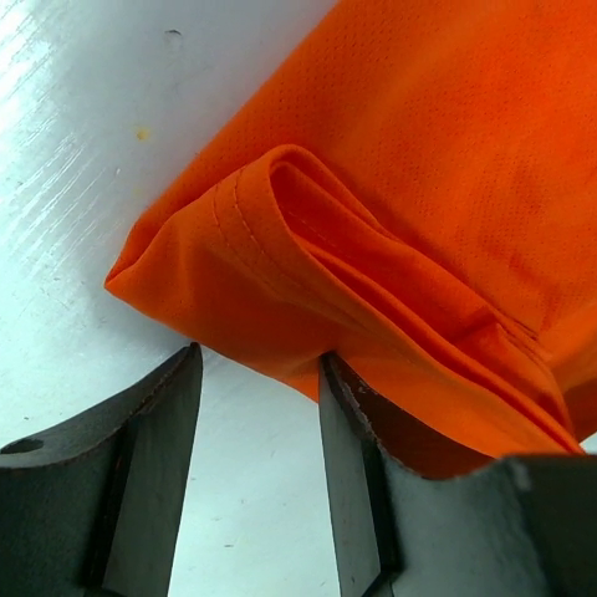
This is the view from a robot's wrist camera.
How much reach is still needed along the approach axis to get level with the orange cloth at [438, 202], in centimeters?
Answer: 2.6 cm.
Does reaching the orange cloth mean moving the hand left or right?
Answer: Right.
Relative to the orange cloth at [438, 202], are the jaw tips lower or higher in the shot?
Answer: Lower.
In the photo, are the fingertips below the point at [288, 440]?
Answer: No.
